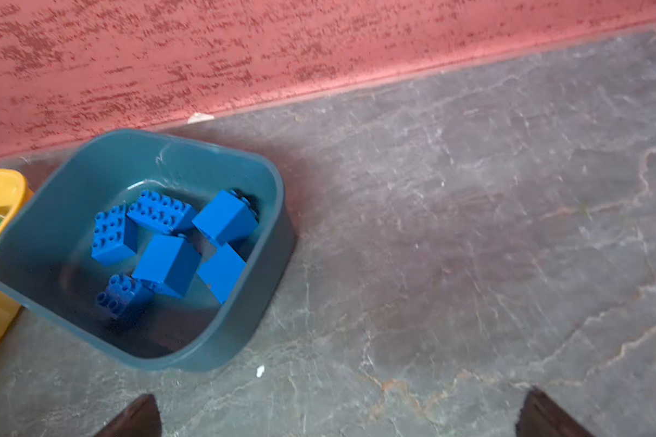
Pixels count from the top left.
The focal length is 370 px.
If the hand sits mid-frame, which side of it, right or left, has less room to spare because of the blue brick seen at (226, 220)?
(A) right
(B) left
(B)
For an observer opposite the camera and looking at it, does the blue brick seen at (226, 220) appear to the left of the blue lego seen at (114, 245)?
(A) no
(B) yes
(B)
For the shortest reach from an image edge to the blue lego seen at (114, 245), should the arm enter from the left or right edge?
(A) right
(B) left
(B)
